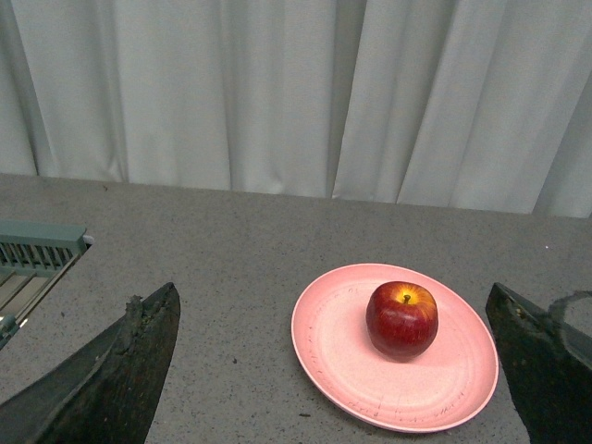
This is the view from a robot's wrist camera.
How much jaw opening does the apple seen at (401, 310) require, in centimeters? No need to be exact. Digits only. 7
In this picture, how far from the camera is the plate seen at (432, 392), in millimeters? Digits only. 382
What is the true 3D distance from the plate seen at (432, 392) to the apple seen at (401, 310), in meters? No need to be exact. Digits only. 0.09
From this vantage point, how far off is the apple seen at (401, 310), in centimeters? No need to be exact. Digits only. 38
